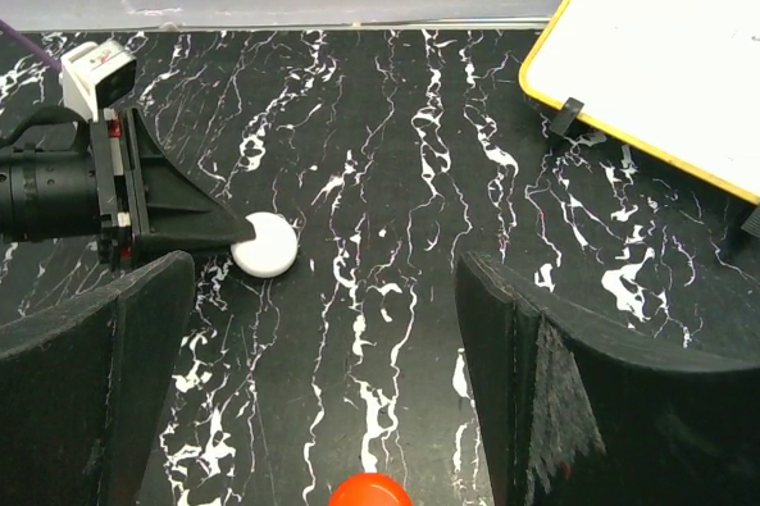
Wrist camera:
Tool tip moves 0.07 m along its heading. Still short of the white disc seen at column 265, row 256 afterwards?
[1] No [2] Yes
2
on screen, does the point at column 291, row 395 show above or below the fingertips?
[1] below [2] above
1
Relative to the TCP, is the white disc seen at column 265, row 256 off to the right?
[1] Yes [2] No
2
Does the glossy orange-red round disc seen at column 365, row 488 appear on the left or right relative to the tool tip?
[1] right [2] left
1
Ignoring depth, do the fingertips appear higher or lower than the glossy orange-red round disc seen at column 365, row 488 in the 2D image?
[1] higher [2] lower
1
